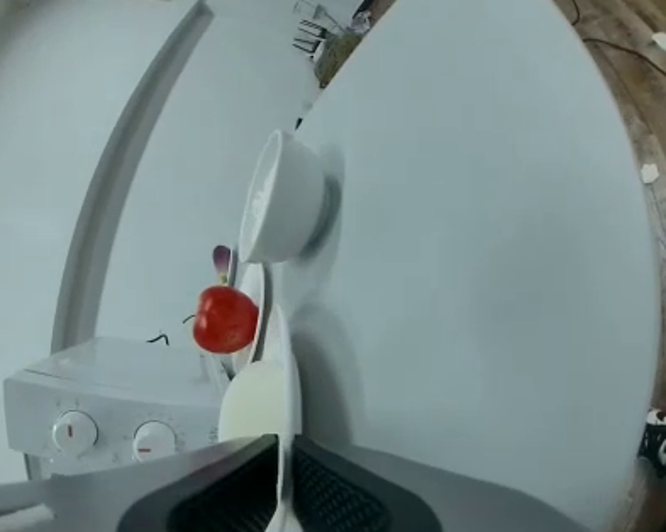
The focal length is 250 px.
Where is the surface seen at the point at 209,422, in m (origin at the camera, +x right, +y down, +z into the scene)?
(-0.115, 0.146, 0.193)

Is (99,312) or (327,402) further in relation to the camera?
(99,312)

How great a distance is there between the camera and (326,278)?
0.168m

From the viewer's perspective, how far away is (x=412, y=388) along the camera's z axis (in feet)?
0.295

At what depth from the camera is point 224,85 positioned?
1.561 metres

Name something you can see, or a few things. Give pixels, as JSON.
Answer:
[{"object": "plate", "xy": [268, 373]}]

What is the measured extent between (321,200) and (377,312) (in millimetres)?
92

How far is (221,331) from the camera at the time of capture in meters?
0.245

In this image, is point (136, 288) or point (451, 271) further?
point (136, 288)

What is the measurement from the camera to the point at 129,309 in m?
1.033

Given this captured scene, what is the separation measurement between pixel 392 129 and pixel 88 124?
168.8cm

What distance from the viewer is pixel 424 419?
8.1cm

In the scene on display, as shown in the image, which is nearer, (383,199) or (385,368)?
(385,368)

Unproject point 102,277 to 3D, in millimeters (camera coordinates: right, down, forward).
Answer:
(-1154, 9, 992)

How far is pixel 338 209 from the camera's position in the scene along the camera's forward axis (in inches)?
6.97

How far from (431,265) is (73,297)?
1537mm

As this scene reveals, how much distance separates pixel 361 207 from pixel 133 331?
1.377m

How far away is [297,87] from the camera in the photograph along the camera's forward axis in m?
1.870
